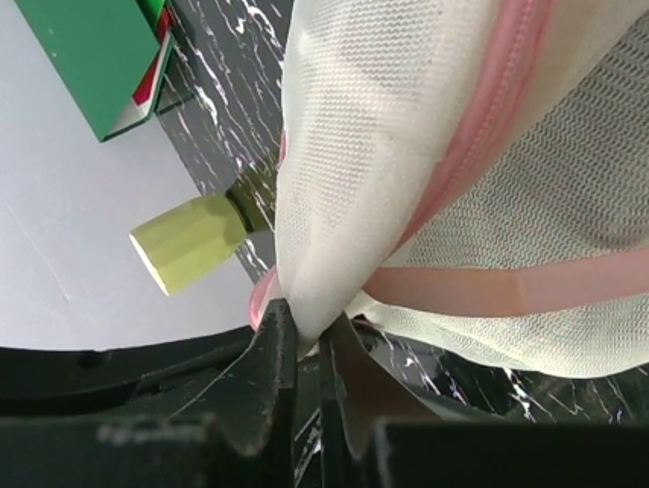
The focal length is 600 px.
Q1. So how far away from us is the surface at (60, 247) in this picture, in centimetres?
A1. Around 75.4 centimetres.

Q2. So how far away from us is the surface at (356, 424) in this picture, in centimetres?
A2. Around 7.6 centimetres.

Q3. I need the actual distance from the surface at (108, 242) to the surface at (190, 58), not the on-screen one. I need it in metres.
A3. Around 0.339 metres.

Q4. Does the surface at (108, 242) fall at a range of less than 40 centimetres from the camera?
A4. No.

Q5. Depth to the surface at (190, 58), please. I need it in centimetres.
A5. Around 52.7 centimetres.

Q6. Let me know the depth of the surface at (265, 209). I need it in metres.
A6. Around 0.582 metres.

